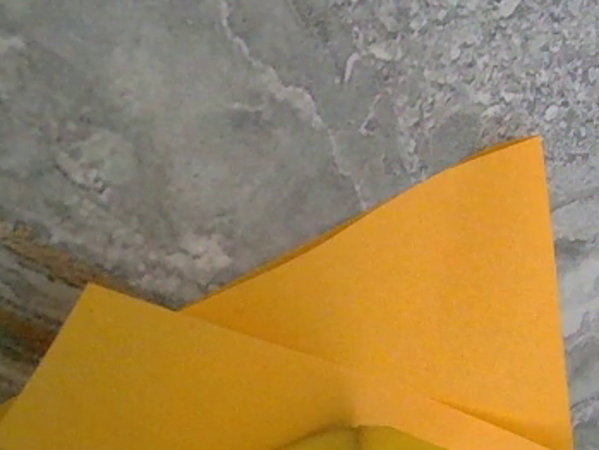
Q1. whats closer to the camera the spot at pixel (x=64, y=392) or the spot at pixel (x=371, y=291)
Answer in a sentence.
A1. The spot at pixel (x=64, y=392) is the nearer one.

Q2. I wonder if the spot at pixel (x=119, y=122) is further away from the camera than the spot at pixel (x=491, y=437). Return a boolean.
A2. False

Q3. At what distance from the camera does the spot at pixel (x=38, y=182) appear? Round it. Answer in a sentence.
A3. It's 6 cm away.

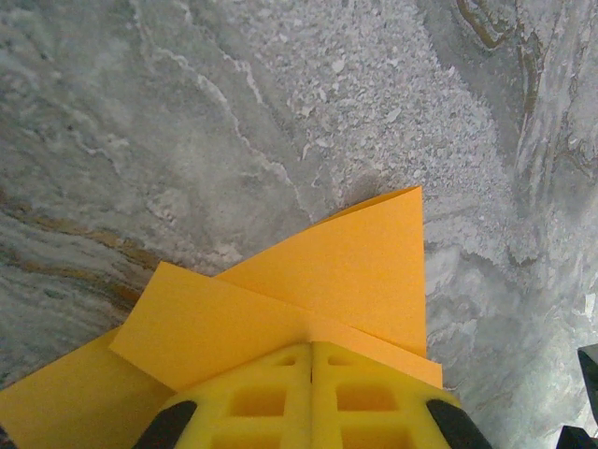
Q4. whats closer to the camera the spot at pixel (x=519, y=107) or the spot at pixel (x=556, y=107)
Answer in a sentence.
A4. The spot at pixel (x=519, y=107) is the nearer one.

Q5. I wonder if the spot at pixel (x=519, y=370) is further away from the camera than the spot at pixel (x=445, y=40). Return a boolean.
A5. True

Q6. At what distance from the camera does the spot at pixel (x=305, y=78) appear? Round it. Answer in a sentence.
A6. It's 8 cm away.

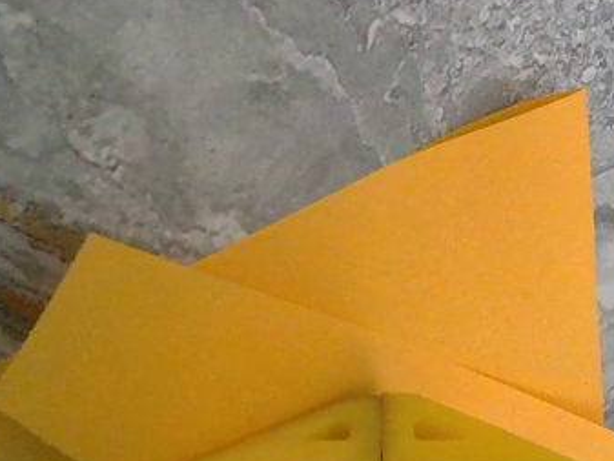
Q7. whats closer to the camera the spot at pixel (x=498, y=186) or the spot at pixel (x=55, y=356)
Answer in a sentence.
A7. The spot at pixel (x=55, y=356) is the nearer one.

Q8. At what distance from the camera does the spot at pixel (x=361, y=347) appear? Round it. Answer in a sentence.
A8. It's 9 cm away.

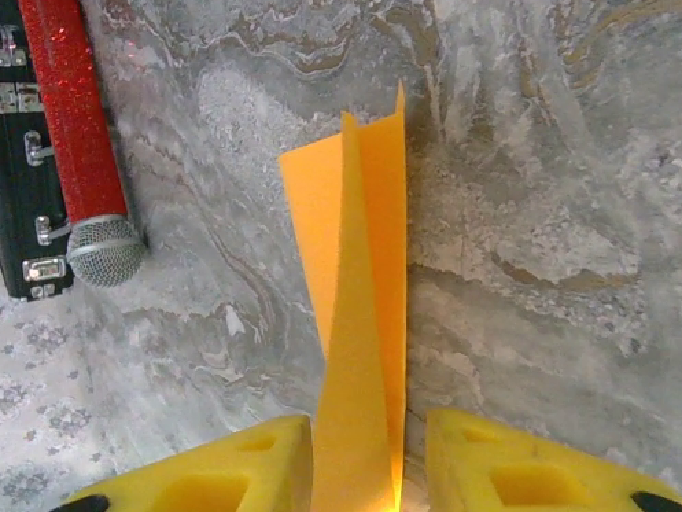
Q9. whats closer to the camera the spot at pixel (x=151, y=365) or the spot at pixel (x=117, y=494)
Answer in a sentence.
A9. The spot at pixel (x=117, y=494) is the nearer one.

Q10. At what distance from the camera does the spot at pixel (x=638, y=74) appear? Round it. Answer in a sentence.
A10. It's 11 cm away.

